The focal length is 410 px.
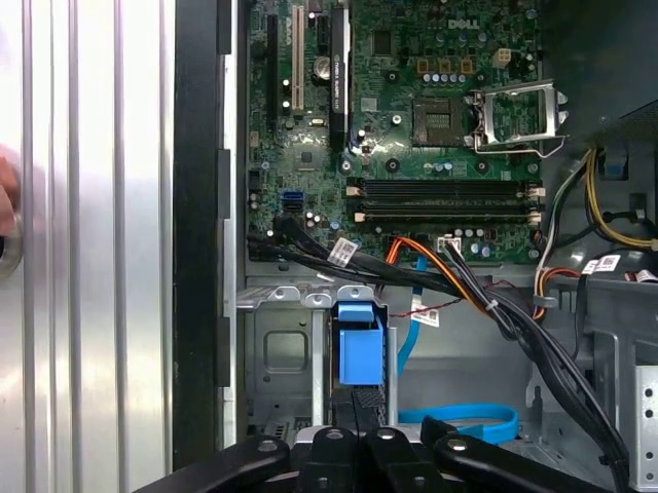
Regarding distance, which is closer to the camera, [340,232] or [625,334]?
[625,334]

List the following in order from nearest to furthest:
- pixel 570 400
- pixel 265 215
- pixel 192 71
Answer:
pixel 192 71, pixel 570 400, pixel 265 215

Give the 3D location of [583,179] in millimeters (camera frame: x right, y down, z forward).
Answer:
(222, -62, 350)

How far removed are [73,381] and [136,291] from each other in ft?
0.316

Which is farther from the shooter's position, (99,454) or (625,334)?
(99,454)

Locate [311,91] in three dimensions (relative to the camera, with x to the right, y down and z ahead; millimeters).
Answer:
(-13, -133, 339)

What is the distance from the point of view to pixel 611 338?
0.258 meters

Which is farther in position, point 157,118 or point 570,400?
point 157,118

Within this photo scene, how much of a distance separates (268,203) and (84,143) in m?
0.175

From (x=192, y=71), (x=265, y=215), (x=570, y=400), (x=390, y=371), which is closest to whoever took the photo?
(x=192, y=71)

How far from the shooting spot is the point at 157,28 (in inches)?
14.10

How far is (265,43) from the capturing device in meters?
0.338

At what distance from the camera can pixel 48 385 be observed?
35.2cm

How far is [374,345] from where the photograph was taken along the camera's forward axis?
19.8 cm

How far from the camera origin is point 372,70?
0.343m

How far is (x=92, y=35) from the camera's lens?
35.6cm

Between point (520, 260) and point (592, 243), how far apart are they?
0.224ft

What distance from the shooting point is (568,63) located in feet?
1.031

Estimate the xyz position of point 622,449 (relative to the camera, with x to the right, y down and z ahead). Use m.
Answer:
(0.158, 0.106, 0.215)

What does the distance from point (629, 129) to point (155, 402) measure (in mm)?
429

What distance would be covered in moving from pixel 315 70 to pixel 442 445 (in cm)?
30.4

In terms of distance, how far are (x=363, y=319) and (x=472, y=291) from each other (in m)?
0.127

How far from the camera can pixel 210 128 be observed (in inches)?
7.12
